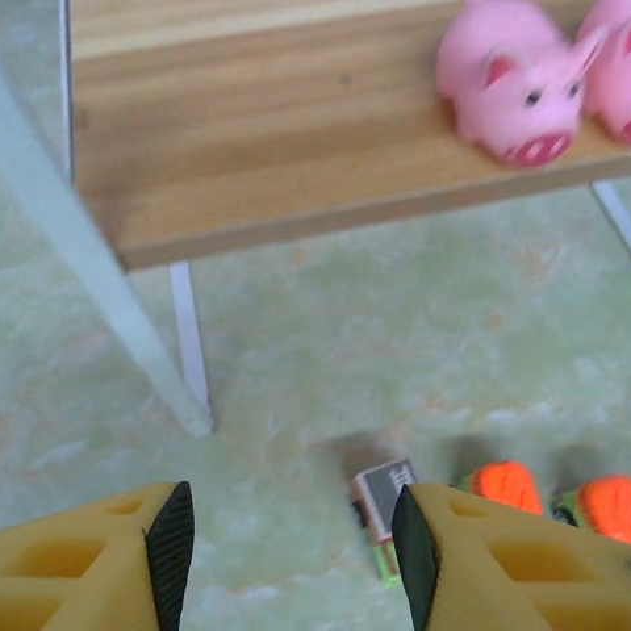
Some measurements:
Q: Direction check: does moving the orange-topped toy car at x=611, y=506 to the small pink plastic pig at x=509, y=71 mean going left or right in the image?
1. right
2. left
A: 2
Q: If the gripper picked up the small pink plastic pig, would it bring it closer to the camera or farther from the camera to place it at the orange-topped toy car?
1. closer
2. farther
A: 2
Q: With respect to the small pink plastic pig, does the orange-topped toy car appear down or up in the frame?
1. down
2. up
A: 1
